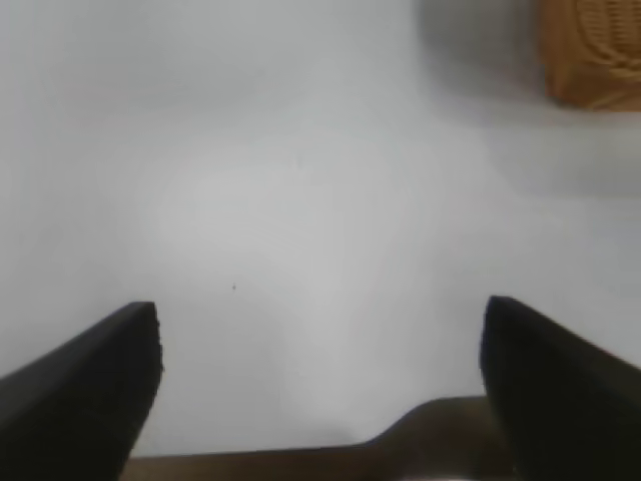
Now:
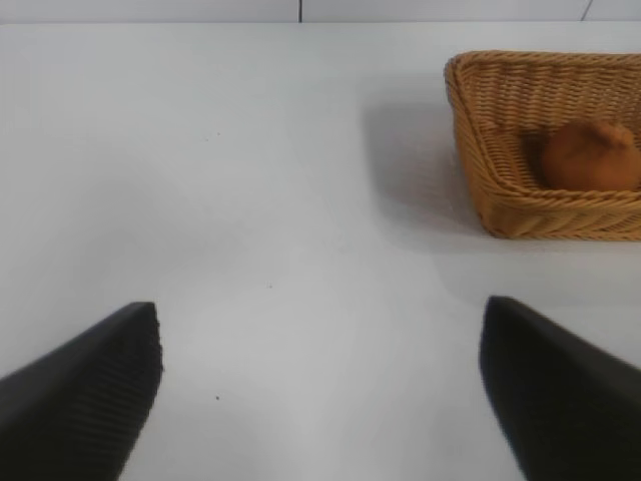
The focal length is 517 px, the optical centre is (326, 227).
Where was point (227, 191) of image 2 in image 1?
[240, 34]
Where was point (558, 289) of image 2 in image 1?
[628, 174]
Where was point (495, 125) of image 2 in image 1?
out of view
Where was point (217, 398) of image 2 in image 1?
[233, 287]
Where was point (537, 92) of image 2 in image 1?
out of view
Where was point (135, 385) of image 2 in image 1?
on the gripper
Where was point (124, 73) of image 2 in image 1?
out of view
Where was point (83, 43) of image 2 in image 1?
out of view
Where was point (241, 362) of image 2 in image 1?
[257, 246]
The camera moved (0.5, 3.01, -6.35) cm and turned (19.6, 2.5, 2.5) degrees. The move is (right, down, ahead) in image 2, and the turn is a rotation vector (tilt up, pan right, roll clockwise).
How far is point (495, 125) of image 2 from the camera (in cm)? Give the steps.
In image 1: out of view, so can't triangulate
Depth by eye ≈ 53.9 cm
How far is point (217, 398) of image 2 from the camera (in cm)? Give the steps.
In image 1: (233, 287)
Lens distortion: small
With the camera's turn undone = (233, 287) rotated by (-19.6, -2.5, -2.5) degrees = (205, 488)
Disparity in y = 488 - 398 = 90 px
Pixels from centre = 488 - 227 = 261 px
Depth = (focal length * move down - pixels from centre * move ahead) / disparity = (517 * 3.01 - 261 * (-6.35)) / 90 = (1556.17 - (-1657.35)) / 90 = 3213.52 / 90 = 35.7 cm
